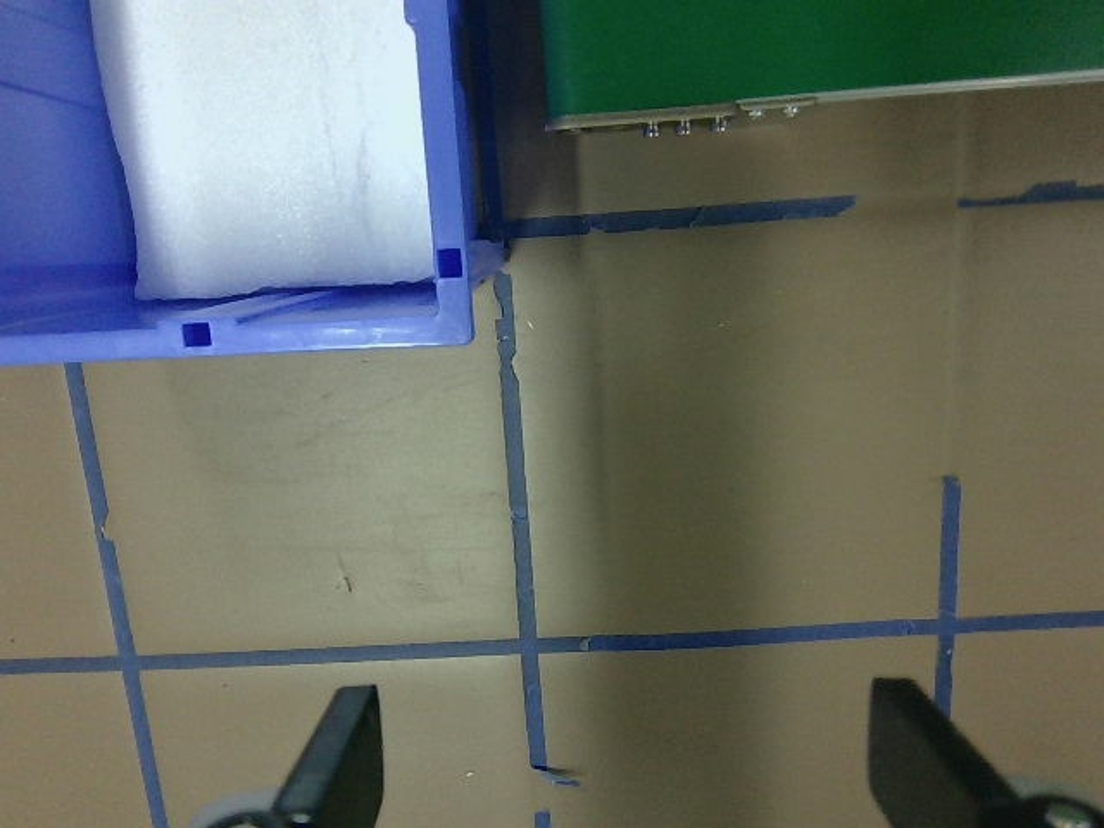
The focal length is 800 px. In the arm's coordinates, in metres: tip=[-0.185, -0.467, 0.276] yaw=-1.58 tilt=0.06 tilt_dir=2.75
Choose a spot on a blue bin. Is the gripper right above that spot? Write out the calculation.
Blue bin: pixel (71, 309)
Where the gripper would land: (594, 434)
Offset right in the image ~ -0.234 m
Offset up in the image ~ 0.075 m
Image right, in the arm's axes = (cos(yaw), sin(yaw)) = (cos(-1.58), sin(-1.58)) = (-0.009, -1.000)
Image up, in the arm's axes = (-sin(yaw), cos(yaw)) = (1.000, -0.009)
Move = offset right * image right + offset up * image up = -0.234 * (-0.009, -1.000) + 0.075 * (1.000, -0.009) = (0.077, 0.233) m
Target = tip + move = (-0.185, -0.467) + (0.077, 0.233) = (-0.108, -0.234) m
Length of the move = sqrt(0.077**2 + 0.233**2) = 0.245 m
Lined up (within 0.02 m)? 0.245 >= 0.02, so no
